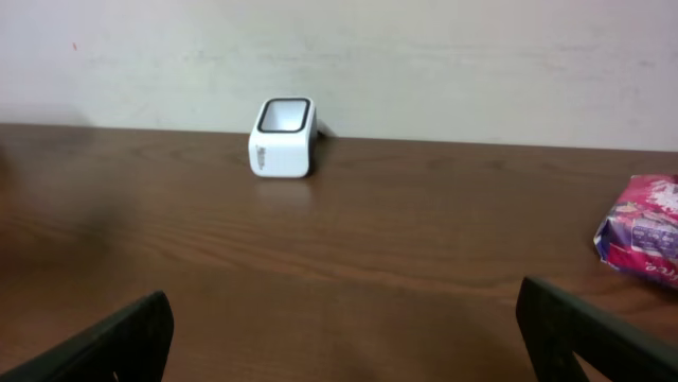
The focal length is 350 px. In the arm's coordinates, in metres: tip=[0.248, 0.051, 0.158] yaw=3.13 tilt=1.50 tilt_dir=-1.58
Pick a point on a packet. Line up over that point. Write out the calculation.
Packet: pixel (646, 233)
Going straight down, the gripper lands: below the picture
Offset right in the picture ≈ 0.264 m
Offset up in the picture ≈ 0.174 m
Picture right, in the arm's axes = (cos(yaw), sin(yaw)) = (cos(3.13), sin(3.13)) = (-1.000, 0.012)
Picture up, in the arm's axes = (-sin(yaw), cos(yaw)) = (-0.012, -1.000)
Move = offset right × picture right + offset up × picture up = 0.264 × (-1.000, 0.012) + 0.174 × (-0.012, -1.000) = (-0.266, -0.171) m
Target = tip + move = (0.248, 0.051) + (-0.266, -0.171) = (-0.018, -0.120) m
Distance to move = √((-0.266)² + (-0.171)²) = 0.316 m
Lined up before moving (within 0.02 m)? 0.316 ≥ 0.02, so no
